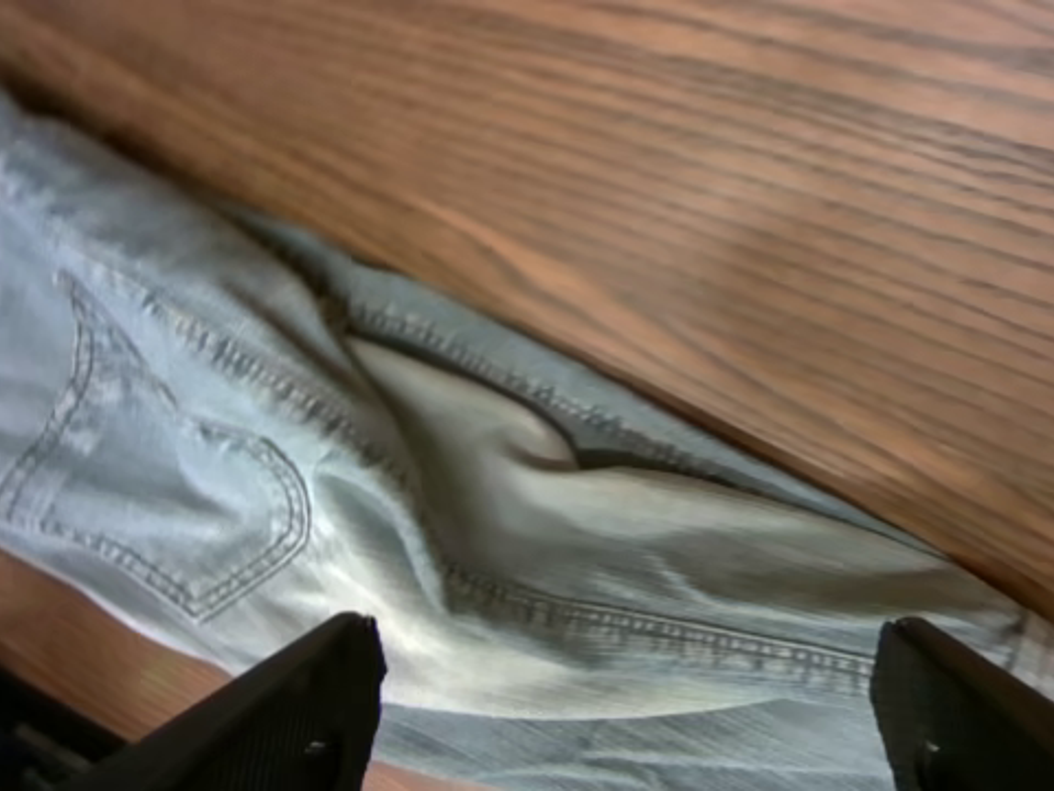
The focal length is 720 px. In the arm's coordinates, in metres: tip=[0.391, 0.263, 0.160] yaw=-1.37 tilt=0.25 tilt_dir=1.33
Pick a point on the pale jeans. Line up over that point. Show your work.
Pale jeans: at (268, 447)
Going straight down, the gripper lands at: (735, 344)
Gap right in the picture ~ -0.175 m
Gap up in the picture ~ -0.045 m
Picture right, in the arm's axes = (cos(yaw), sin(yaw)) = (cos(-1.37), sin(-1.37)) = (0.199, -0.980)
Picture up, in the arm's axes = (-sin(yaw), cos(yaw)) = (0.980, 0.199)
Move = gap right * picture right + gap up * picture up = -0.175 * (0.199, -0.980) + (-0.045) * (0.980, 0.199) = (-0.079, 0.163) m
Target = tip + move = (0.391, 0.263) + (-0.079, 0.163) = (0.312, 0.426) m
Distance to move = sqrt((-0.079)**2 + 0.163**2) = 0.181 m
Already lined up (within 0.02 m)? 0.181 >= 0.02, so no
